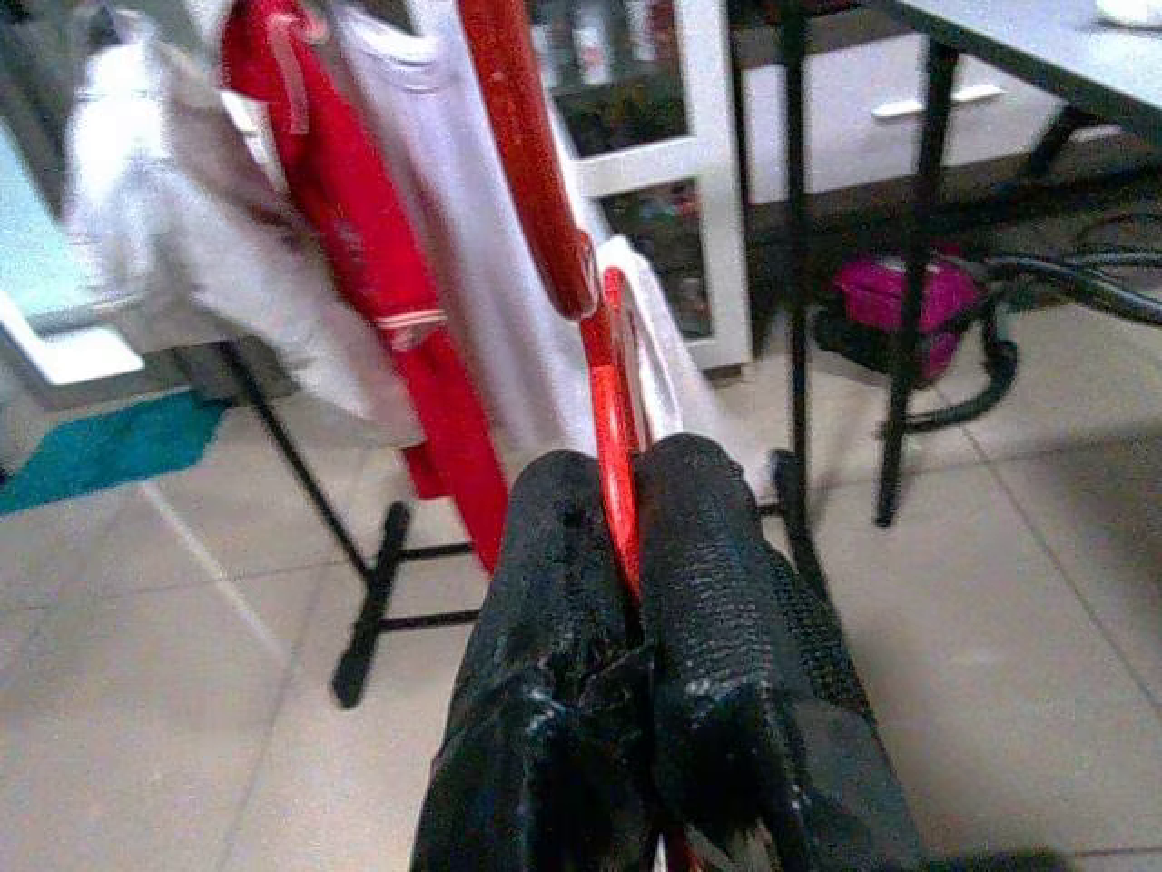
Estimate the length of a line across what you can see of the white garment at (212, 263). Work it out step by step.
True size ≈ 19.6 cm
Opposite edges: (117, 324), (293, 212)
Size in the image = sqrt((293 - 117)^2 + (324 - 212)^2) = 209 px
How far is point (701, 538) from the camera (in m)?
0.069
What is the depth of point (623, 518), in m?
0.076
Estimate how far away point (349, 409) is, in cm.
75.7
